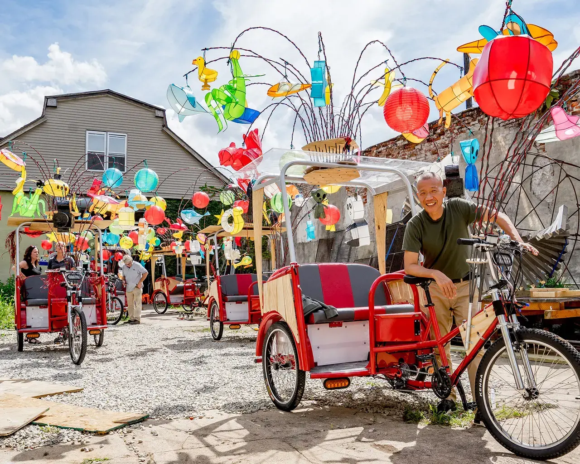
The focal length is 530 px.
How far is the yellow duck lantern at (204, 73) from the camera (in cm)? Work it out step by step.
Endpoints: (198, 56), (210, 89)
Physical size ≈ 37.3 cm
Size in pixels = √((210 - 198)² + (89 - 56)²) = 35 px
Distance = focal length · physical size / size in pixels = 530 · 37.3 / 35 = 564.8 cm
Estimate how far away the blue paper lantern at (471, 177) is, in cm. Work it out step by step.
Endpoints: (471, 163), (471, 191)
Physical size ≈ 35.0 cm
Size in pixels = 191 - 163 = 28 px
Distance = focal length · physical size / size in pixels = 530 · 35.0 / 28 = 662.5 cm
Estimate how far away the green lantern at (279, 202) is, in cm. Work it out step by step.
Endpoints: (270, 202), (292, 202)
Physical size ≈ 30.6 cm
Size in pixels = 292 - 270 = 22 px
Distance = focal length · physical size / size in pixels = 530 · 30.6 / 22 = 737.2 cm
